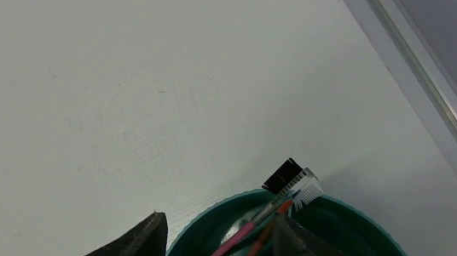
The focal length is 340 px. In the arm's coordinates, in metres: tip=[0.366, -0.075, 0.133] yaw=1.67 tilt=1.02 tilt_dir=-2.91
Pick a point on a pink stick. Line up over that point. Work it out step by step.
Pink stick: pixel (228, 245)
Spot straight below the gripper: (240, 221)
Gap right in the image ≈ -0.006 m
Gap up in the image ≈ -0.013 m
Image right, in the arm's axes = (cos(yaw), sin(yaw)) = (cos(1.67), sin(1.67)) = (-0.099, 0.995)
Image up, in the arm's axes = (-sin(yaw), cos(yaw)) = (-0.995, -0.099)
Move = gap right × image right + gap up × image up = -0.006 × (-0.099, 0.995) + (-0.013) × (-0.995, -0.099) = (0.014, -0.005) m
Target = tip + move = (0.366, -0.075) + (0.014, -0.005) = (0.380, -0.080) m
Length of the move = √(0.014² + (-0.005)²) = 0.015 m
Already lined up (within 0.02 m)? 0.015 < 0.02, so yes
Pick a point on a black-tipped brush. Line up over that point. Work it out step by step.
Black-tipped brush: pixel (282, 175)
Spot straight below the gripper: (240, 221)
Gap right in the image ≈ 0.027 m
Gap up in the image ≈ 0.023 m
Image right, in the arm's axes = (cos(yaw), sin(yaw)) = (cos(1.67), sin(1.67)) = (-0.099, 0.995)
Image up, in the arm's axes = (-sin(yaw), cos(yaw)) = (-0.995, -0.099)
Move = gap right × image right + gap up × image up = 0.027 × (-0.099, 0.995) + 0.023 × (-0.995, -0.099) = (-0.026, 0.025) m
Target = tip + move = (0.366, -0.075) + (-0.026, 0.025) = (0.340, -0.050) m
Length of the move = √((-0.026)² + 0.025²) = 0.036 m
Already lined up (within 0.02 m)? 0.036 ≥ 0.02, so no
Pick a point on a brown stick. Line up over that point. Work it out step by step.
Brown stick: pixel (259, 248)
Spot straight below the gripper: (240, 221)
Gap right in the image ≈ 0.013 m
Gap up in the image ≈ -0.015 m
Image right, in the arm's axes = (cos(yaw), sin(yaw)) = (cos(1.67), sin(1.67)) = (-0.099, 0.995)
Image up, in the arm's axes = (-sin(yaw), cos(yaw)) = (-0.995, -0.099)
Move = gap right × image right + gap up × image up = 0.013 × (-0.099, 0.995) + (-0.015) × (-0.995, -0.099) = (0.014, 0.014) m
Target = tip + move = (0.366, -0.075) + (0.014, 0.014) = (0.380, -0.061) m
Length of the move = √(0.014² + 0.014²) = 0.01980 m
Already lined up (within 0.02 m)? 0.01980 < 0.02, so yes
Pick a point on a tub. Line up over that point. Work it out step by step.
Tub: pixel (375, 235)
Spot straight below the gripper: (240, 221)
Gap right in the image ≈ 0.076 m
Gap up in the image ≈ -0.008 m
Image right, in the arm's axes = (cos(yaw), sin(yaw)) = (cos(1.67), sin(1.67)) = (-0.099, 0.995)
Image up, in the arm's axes = (-sin(yaw), cos(yaw)) = (-0.995, -0.099)
Move = gap right × image right + gap up × image up = 0.076 × (-0.099, 0.995) + (-0.008) × (-0.995, -0.099) = (0.000, 0.076) m
Target = tip + move = (0.366, -0.075) + (0.000, 0.076) = (0.366, 0.001) m
Length of the move = √(0.000² + 0.076²) = 0.076 m
Already lined up (within 0.02 m)? 0.076 ≥ 0.02, so no
